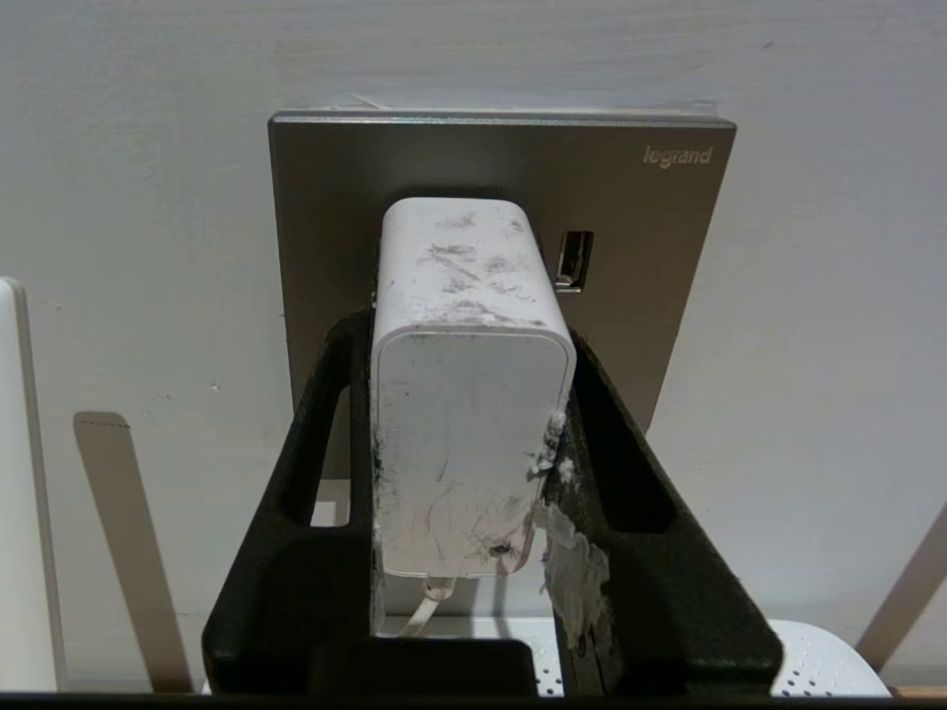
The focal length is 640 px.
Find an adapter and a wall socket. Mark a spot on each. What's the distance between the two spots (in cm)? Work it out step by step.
Adapter: at (466, 394), depth ≈ 9.8 cm
Wall socket: at (504, 159), depth ≈ 12.5 cm
Offset in the image plane ≈ 4.6 cm
Depth offset = 12.5 − 9.8 = 2.7 cm
Total distance = √(offset in the image plane² + depth offset²) = √(4.6² + 2.7²) = 5.3 cm
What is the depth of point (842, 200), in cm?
13.7
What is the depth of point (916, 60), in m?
0.122
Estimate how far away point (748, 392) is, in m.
0.164
